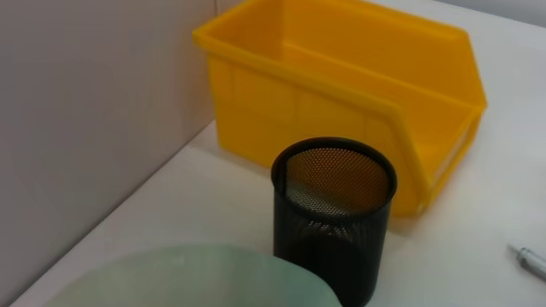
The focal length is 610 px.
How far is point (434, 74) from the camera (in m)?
0.55
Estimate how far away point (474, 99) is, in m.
0.55
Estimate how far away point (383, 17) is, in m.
0.54
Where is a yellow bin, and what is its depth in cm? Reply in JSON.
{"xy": [311, 60], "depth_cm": 60.6}
